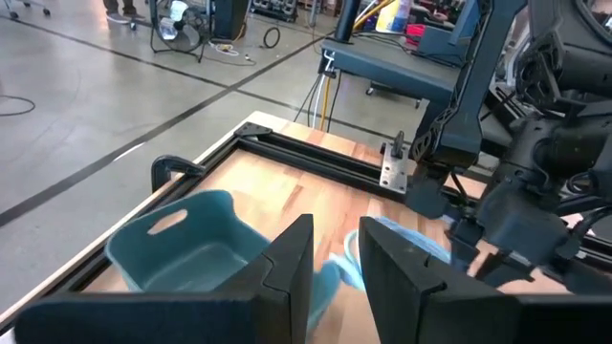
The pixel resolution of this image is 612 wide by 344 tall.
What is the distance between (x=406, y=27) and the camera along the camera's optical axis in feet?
3.790

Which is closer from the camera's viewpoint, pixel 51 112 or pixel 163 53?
pixel 51 112

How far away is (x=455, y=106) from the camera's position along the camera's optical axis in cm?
47.1

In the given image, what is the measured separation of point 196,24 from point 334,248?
3.820 meters

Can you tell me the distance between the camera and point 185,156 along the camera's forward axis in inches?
79.82

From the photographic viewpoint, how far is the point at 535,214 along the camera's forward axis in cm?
26.3

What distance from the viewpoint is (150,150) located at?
2012 millimetres

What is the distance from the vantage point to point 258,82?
3.256m

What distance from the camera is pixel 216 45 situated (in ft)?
12.693

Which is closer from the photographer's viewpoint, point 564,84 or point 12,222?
point 564,84

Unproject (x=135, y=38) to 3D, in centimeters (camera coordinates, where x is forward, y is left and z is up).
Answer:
(367.7, 207.9, 163.6)

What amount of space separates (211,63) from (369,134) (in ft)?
6.574

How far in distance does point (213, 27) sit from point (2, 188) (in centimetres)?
287.4

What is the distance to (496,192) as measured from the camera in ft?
0.967

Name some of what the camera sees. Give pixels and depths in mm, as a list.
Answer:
- blue-grey bin (182, 243): 366 mm

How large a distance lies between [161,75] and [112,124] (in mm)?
992

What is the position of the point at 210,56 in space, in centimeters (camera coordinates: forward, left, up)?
(360.8, 114.5, 138.4)

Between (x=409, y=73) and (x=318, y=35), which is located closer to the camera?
(x=409, y=73)
